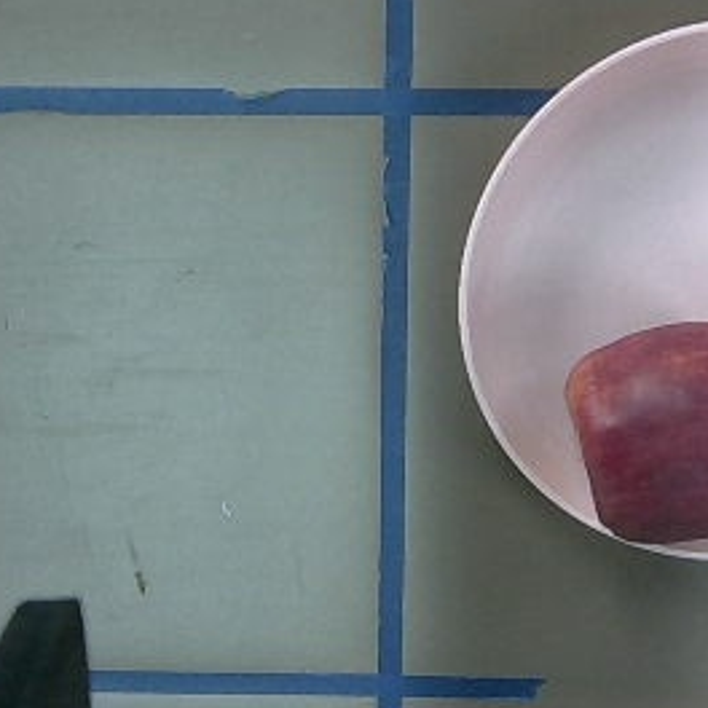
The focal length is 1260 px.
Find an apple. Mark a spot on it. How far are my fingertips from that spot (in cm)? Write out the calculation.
Where the fingertips would meet: pixel (460, 629), depth ≈ 15.9 cm
Apple: pixel (666, 403), depth ≈ 40.8 cm
Forward = object depth - fingertip depth = 40.8 - 15.9 = 24.9 cm
Right of the fingertips ≈ 8.5 cm
Down from the fingertips ≈ -1.3 cm
Distance = √(forward² + right² + down²) = √(24.9² + 8.5² + (-1.3)²) = 26.3 cm
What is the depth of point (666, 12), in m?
0.450
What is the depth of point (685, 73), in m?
0.440
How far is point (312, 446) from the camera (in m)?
0.491
